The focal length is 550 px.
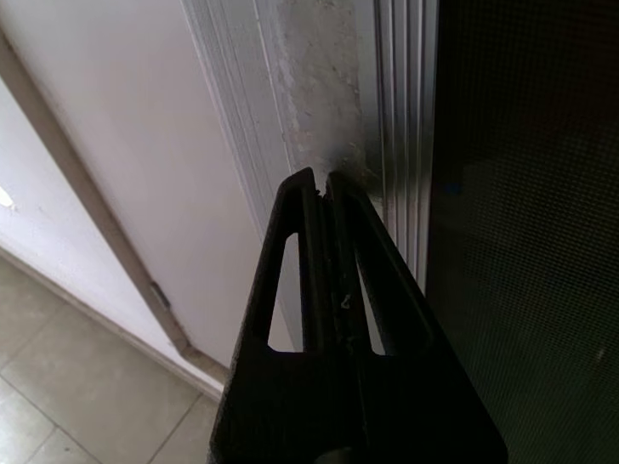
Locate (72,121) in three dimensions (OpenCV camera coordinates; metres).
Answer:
(-0.358, -0.167, 0.806)

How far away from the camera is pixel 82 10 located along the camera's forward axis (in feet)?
1.864

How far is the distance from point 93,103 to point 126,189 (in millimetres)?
189

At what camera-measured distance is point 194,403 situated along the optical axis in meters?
1.493

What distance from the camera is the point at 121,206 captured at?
0.949 m

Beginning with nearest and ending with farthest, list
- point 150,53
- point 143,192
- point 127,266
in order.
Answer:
point 150,53, point 143,192, point 127,266

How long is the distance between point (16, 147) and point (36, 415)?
93.2cm

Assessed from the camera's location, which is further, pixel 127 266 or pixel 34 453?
pixel 34 453

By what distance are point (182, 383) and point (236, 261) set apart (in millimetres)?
832

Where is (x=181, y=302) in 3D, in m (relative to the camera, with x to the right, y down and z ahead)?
(-0.270, 0.145, 1.151)

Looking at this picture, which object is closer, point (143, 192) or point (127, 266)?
point (143, 192)

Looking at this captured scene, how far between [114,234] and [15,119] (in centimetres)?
28.6

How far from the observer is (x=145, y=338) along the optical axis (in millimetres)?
1507

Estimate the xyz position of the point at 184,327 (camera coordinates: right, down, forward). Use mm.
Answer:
(-298, 224, 1300)

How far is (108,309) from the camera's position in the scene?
5.003 feet

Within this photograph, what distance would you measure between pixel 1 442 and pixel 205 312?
86.7 cm

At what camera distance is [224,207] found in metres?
0.720

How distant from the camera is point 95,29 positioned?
58.2 centimetres

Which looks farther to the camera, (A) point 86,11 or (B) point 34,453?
(B) point 34,453

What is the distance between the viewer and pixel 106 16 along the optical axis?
21.69 inches

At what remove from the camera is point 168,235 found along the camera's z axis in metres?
0.916

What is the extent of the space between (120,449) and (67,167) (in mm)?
870

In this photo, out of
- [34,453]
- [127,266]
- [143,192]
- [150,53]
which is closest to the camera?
[150,53]
